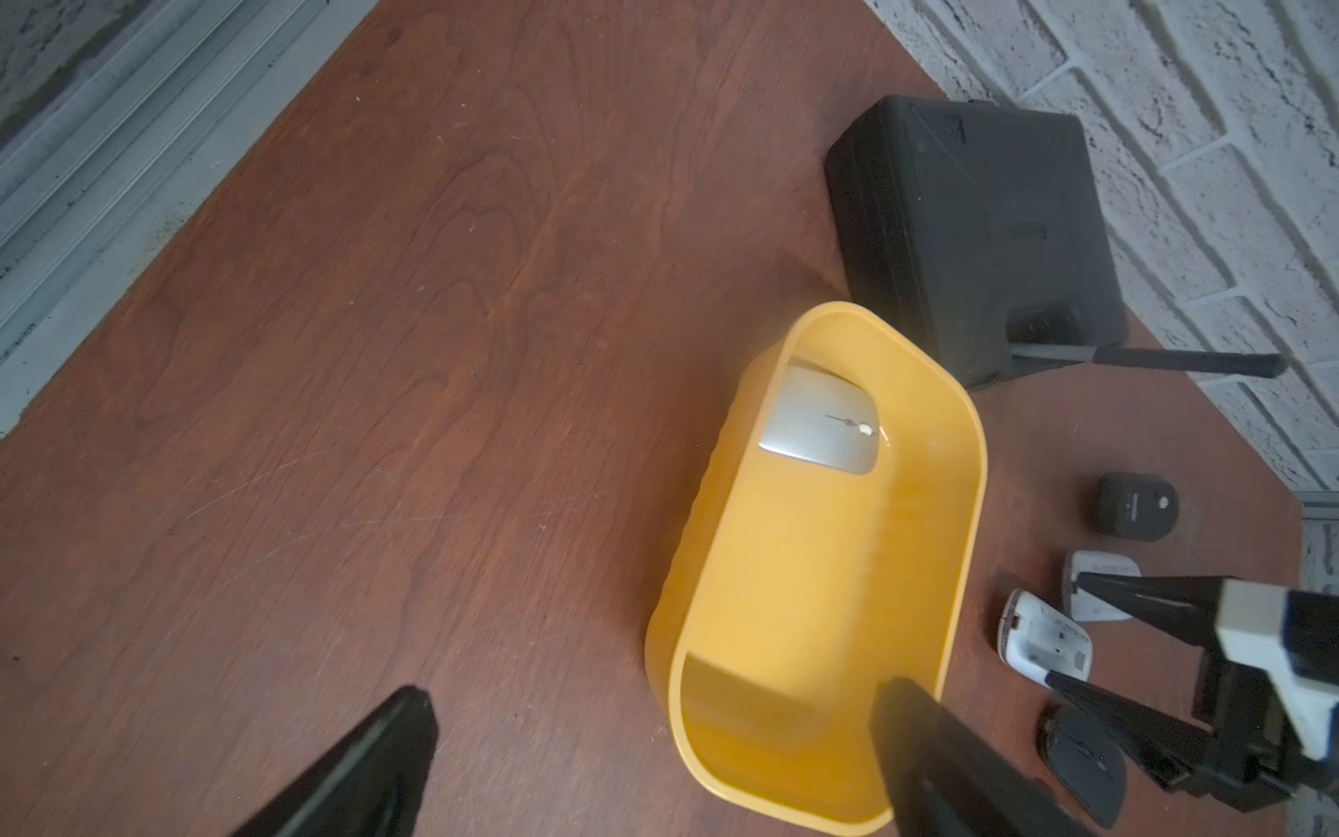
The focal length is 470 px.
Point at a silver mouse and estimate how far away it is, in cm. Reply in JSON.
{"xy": [818, 427], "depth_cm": 29.7}
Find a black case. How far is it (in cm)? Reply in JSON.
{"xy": [978, 231], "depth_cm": 32.7}
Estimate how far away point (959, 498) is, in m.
0.298
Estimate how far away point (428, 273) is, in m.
0.245
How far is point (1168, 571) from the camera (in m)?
0.498
